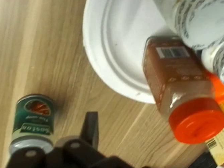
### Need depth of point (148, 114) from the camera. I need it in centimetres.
about 34.7 centimetres

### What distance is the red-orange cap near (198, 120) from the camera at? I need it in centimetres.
about 18.8 centimetres

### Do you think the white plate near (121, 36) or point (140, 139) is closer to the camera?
the white plate near (121, 36)

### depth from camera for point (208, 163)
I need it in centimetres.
about 45.3 centimetres

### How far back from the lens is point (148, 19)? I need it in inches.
about 9.5 inches

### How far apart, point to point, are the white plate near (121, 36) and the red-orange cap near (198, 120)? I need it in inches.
about 4.5 inches

